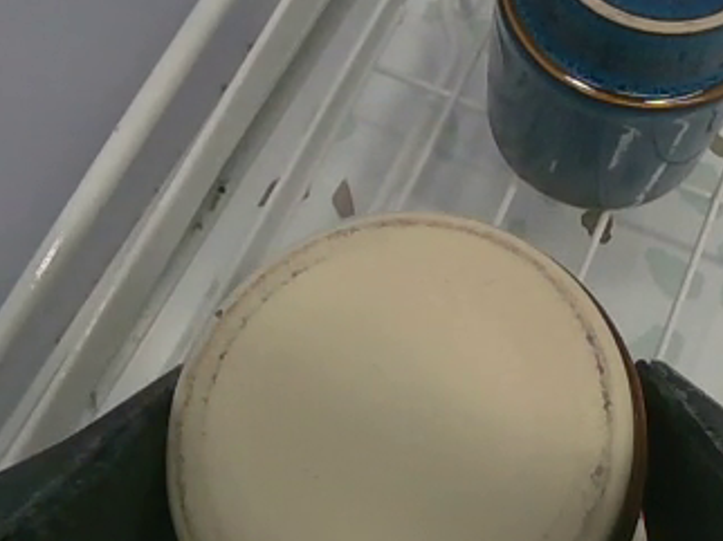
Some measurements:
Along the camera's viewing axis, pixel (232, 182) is 12 in out.
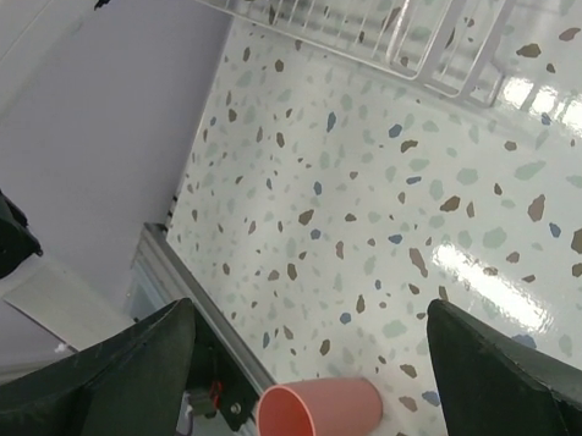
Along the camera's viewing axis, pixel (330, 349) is 20 in out.
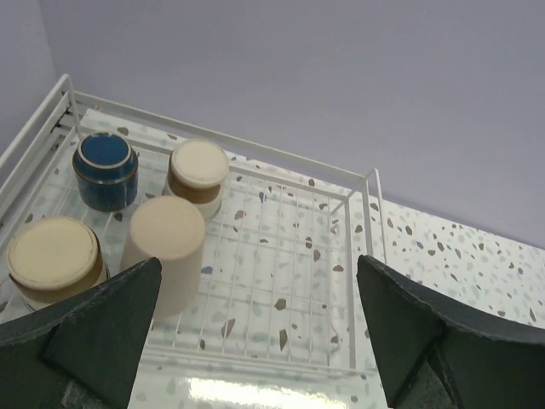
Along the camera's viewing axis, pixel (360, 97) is 18 in out.
